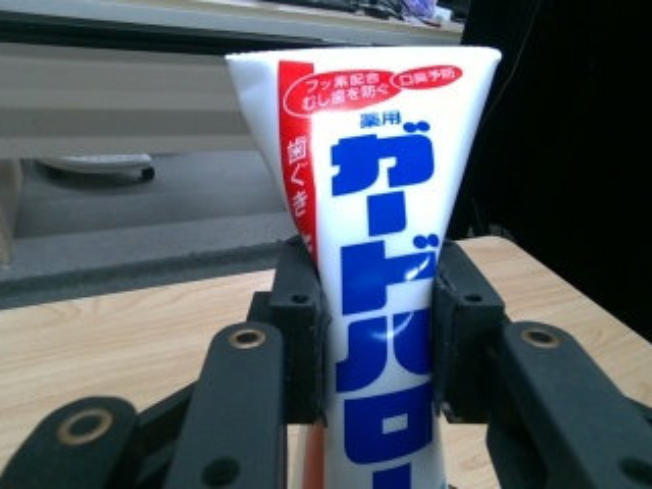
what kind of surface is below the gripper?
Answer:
a light wood-look tabletop
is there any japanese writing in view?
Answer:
yes, there's japanese writing printed on the packaging.
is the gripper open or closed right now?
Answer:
closed around an object
Tell me the distance from the viewpoint to the white-and-blue toothpaste tube near [377, 296]. (in mm) A rough figure will do. Answer in JSON.
Answer:
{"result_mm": 84}
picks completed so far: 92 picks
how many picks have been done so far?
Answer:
92 picks have been done so far.
Which sits closer to the camera, point [445, 96] or point [149, 457], in this frame? Answer in JSON.
Answer:
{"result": "point [149, 457]"}
